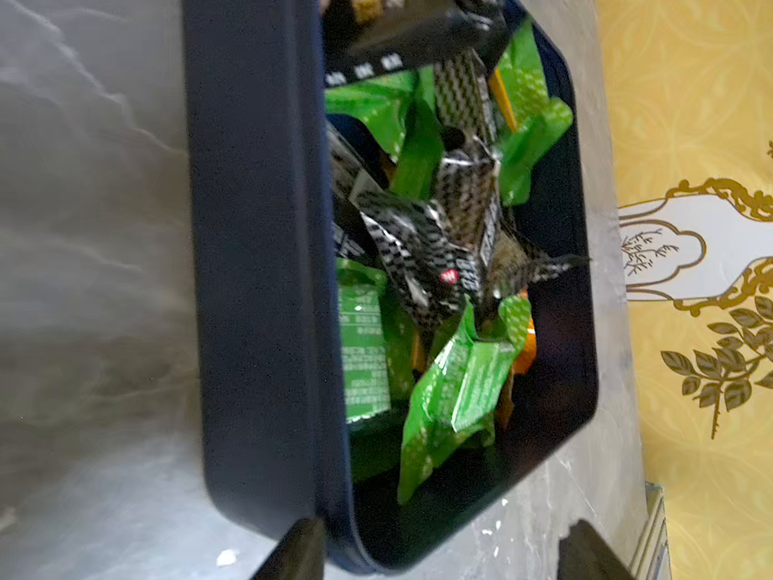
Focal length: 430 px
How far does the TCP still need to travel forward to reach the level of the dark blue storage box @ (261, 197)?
About 4.7 cm along the axis.
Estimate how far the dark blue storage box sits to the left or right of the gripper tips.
From here, 4.4 cm left.
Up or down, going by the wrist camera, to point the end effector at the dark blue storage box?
Up, in the image.
